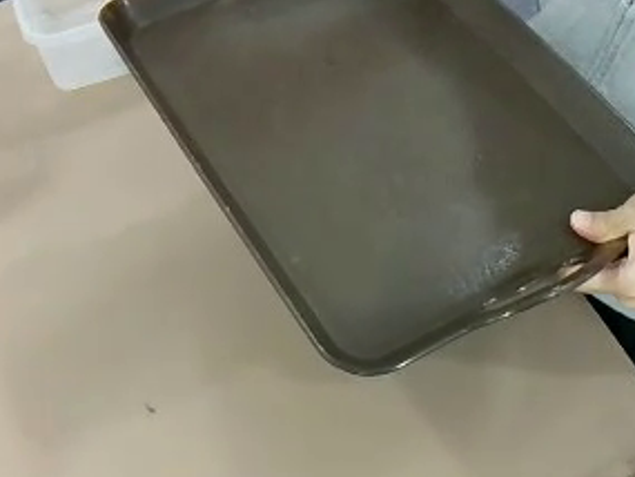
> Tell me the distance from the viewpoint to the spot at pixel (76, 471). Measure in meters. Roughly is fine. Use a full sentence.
The spot at pixel (76, 471) sits 0.64m from the camera.
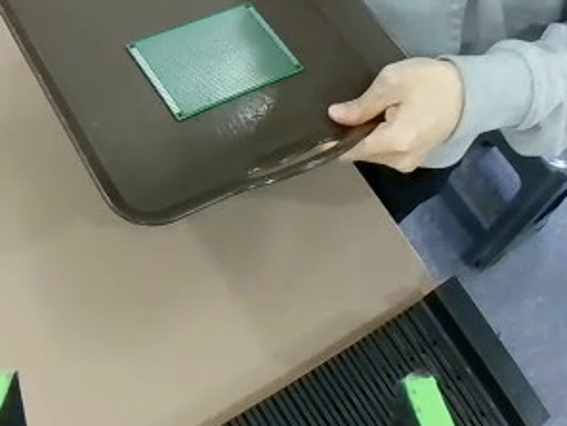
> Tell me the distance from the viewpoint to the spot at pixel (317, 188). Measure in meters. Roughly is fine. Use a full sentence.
The spot at pixel (317, 188) sits 0.75m from the camera.
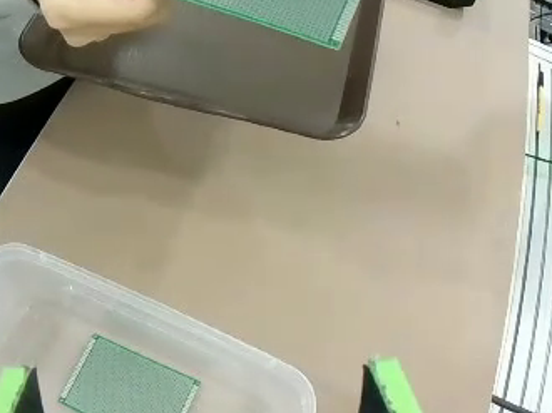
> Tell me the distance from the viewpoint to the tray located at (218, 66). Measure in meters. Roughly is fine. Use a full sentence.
The tray located at (218, 66) sits 0.50m from the camera.
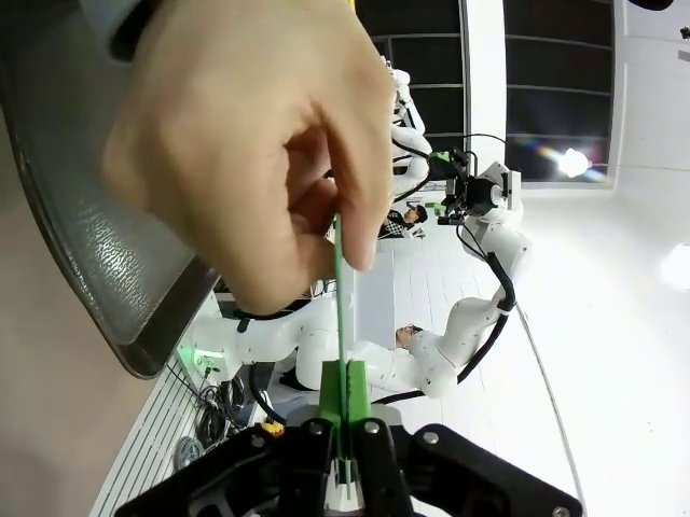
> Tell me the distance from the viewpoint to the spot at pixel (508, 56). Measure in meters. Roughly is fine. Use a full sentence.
The spot at pixel (508, 56) sits 5.03m from the camera.
